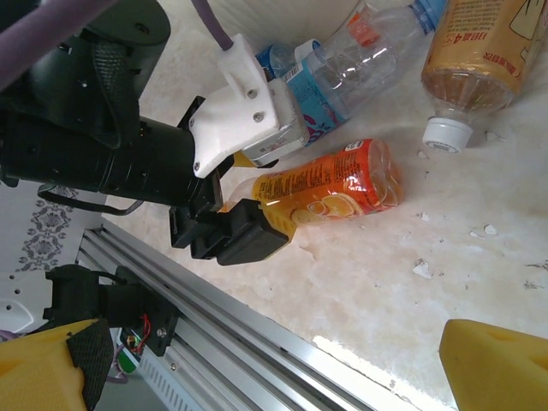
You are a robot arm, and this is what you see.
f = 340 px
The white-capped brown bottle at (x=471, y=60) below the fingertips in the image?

no

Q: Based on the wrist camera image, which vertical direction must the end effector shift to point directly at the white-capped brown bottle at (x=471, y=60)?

up

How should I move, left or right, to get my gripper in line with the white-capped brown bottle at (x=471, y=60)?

right

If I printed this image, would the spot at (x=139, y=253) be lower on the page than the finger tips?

no

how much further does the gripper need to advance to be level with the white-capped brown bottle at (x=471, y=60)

16.7 cm

